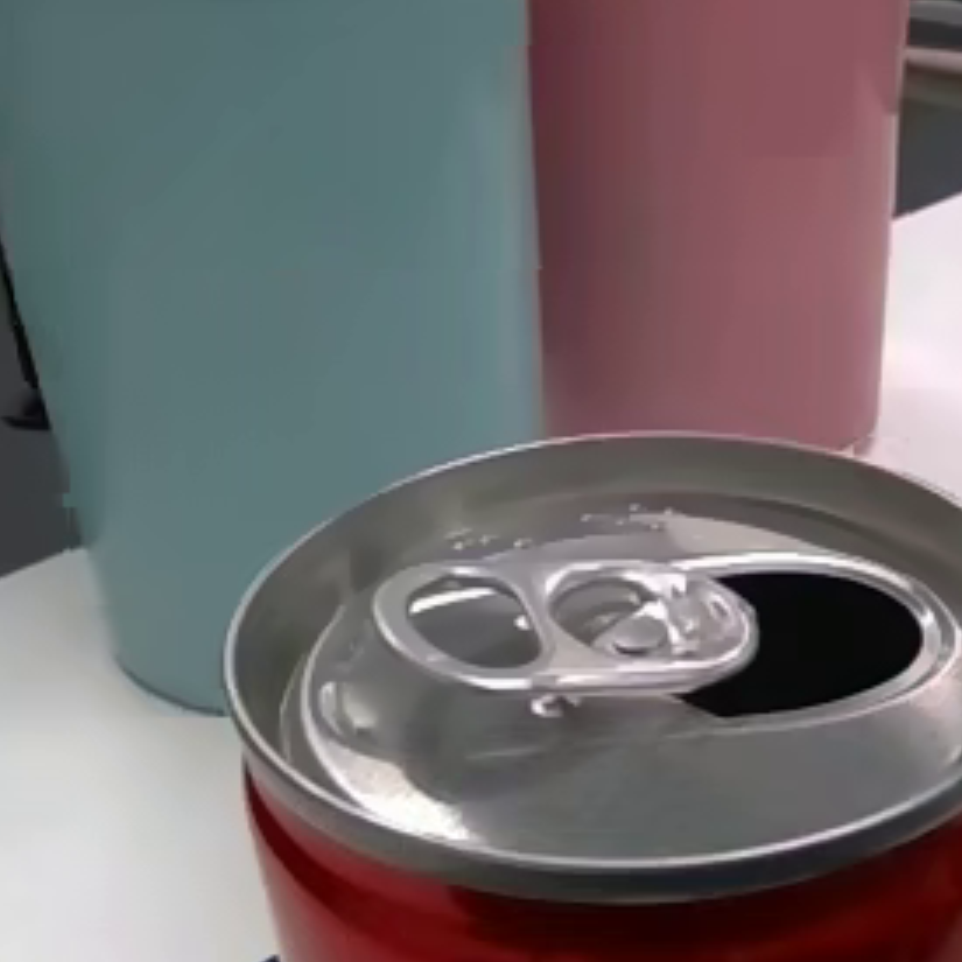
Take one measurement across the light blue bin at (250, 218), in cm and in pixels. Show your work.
Real size: about 14.3 cm
Opposite edges: (26, 321), (531, 180)
Size in pixels = sqrt((531 - 26)^2 + (321 - 180)^2) = 524 px
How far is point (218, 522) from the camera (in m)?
0.379
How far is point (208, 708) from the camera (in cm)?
41.8
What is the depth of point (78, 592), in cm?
48.3
